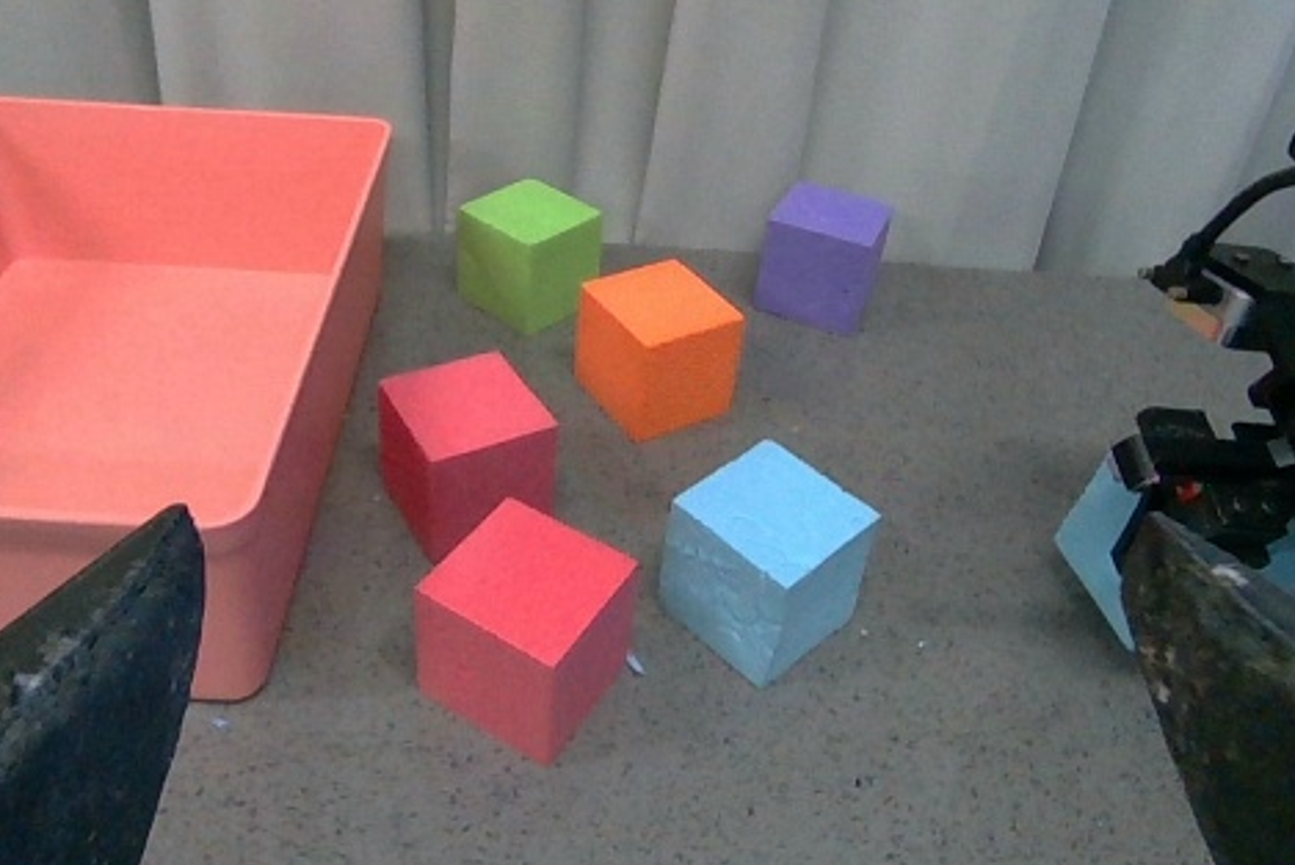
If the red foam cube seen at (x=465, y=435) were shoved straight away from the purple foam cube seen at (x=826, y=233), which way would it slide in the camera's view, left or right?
left

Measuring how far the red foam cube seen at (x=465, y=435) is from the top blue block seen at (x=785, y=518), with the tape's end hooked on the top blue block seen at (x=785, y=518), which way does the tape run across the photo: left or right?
left

